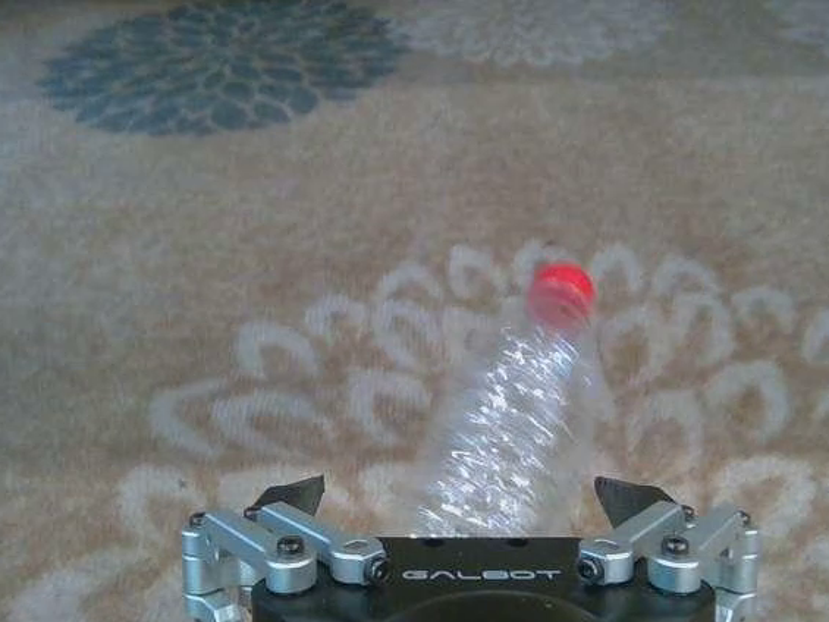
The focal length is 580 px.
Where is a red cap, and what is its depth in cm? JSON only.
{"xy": [562, 294], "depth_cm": 30.1}
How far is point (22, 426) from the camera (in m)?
0.284
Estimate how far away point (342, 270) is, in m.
0.360
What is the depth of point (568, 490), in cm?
24.7
